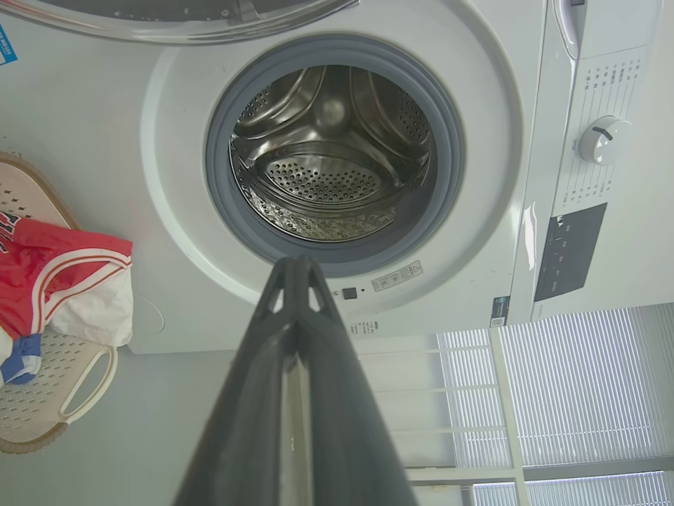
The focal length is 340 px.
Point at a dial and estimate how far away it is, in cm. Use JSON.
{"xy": [602, 139], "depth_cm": 39.7}
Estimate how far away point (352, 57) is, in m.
0.392
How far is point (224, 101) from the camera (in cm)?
42.5
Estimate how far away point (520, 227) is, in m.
0.472
